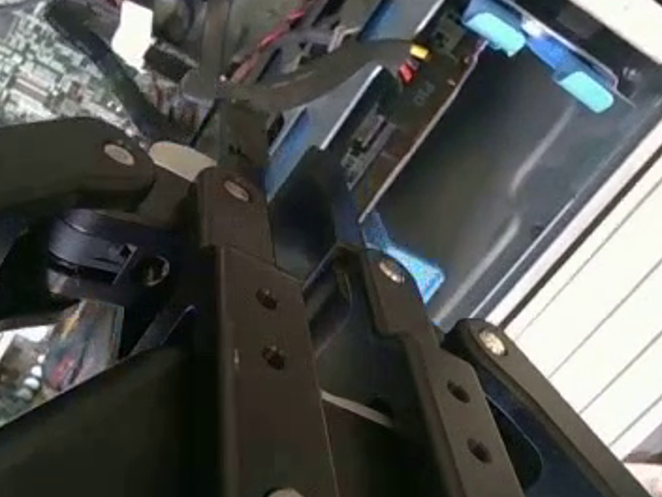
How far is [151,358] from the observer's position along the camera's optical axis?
8.5 cm

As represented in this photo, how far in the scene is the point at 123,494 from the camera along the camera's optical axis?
0.067 m

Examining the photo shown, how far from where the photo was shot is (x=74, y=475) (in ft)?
0.217

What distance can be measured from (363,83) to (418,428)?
13.8cm

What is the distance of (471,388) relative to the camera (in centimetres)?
9.9

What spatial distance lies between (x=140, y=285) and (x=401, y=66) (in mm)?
110

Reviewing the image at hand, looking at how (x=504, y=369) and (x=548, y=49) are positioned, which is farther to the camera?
(x=548, y=49)

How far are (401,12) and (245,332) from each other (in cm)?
14.9

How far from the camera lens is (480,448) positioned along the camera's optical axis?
8.9 centimetres

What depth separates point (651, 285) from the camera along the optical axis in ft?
1.529

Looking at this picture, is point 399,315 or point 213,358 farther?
point 399,315

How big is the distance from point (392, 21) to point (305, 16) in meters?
0.055

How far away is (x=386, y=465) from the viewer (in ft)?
0.292

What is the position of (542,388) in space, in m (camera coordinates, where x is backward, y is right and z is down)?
(-0.116, 0.031, 0.021)

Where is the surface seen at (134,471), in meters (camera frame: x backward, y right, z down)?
(-0.070, -0.019, 0.021)

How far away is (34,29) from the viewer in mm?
301

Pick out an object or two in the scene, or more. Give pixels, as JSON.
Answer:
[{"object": "wire", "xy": [222, 17]}]

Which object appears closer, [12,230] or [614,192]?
[12,230]
